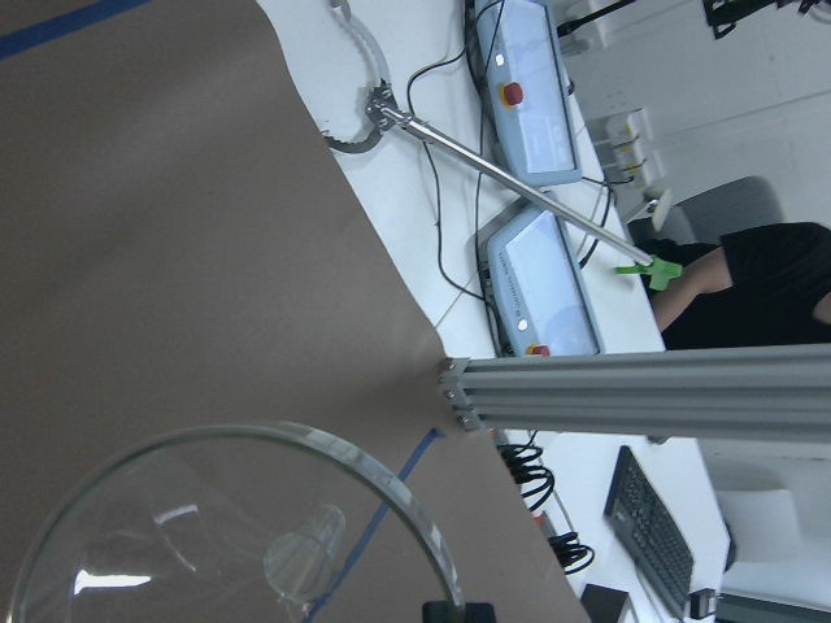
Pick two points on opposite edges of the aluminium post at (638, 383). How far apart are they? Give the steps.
Physical span ≈ 6.2 cm
Edge pixels: (638, 354), (638, 434)
Apparent span = 434 - 354 = 80 px
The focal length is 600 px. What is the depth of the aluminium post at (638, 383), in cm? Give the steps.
Distance from the camera = focal length * physical span / apparent span = 600 * 6.2 / 80 = 46.5 cm
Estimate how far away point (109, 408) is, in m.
0.33
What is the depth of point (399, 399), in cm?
50.7
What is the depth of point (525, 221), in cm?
83.1
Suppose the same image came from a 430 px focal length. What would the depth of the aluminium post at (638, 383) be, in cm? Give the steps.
Distance from the camera = focal length * physical span / apparent span = 430 * 6.2 / 80 = 33.3 cm
